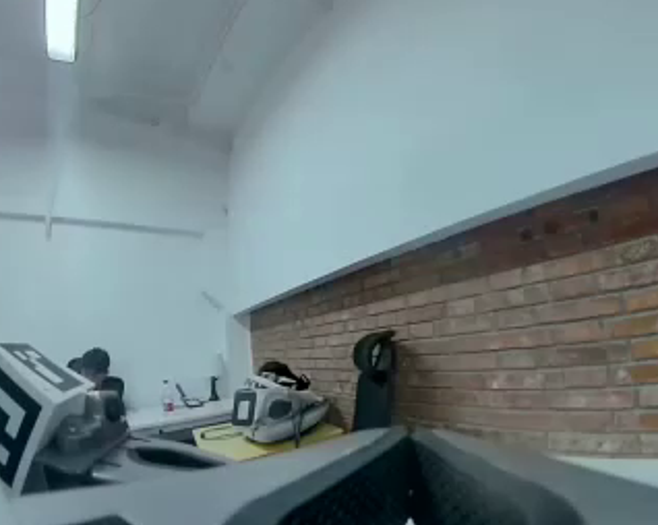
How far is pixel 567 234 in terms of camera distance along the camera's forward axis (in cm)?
63.2

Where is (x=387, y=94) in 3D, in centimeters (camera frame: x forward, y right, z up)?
(109.3, 19.1, 63.5)

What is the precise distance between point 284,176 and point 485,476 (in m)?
1.825

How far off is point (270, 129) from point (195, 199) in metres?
0.929

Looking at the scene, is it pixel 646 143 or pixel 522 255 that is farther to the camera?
pixel 522 255

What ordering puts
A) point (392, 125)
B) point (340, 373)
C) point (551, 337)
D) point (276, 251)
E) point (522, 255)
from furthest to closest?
point (276, 251), point (340, 373), point (392, 125), point (522, 255), point (551, 337)

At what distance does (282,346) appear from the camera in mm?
1979

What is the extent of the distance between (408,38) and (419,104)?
341 mm

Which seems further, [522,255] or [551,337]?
[522,255]

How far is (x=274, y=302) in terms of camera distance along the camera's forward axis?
211.7 centimetres

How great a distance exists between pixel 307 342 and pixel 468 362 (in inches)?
39.96

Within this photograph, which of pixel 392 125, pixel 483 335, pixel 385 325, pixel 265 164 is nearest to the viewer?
pixel 483 335

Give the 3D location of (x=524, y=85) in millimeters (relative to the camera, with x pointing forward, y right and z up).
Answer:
(634, 465, 469)

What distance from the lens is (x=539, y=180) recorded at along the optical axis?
0.592m

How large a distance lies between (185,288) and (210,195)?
0.802 metres

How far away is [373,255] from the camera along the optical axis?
107.3 cm

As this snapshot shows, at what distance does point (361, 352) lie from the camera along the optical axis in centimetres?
110.9

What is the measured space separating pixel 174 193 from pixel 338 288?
5.937ft

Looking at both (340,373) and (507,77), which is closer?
(507,77)

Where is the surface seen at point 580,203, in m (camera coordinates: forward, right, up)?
(0.608, 0.613, 0.162)

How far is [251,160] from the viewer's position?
7.710ft

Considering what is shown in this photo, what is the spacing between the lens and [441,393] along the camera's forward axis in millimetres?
928

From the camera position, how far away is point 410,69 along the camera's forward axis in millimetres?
1006
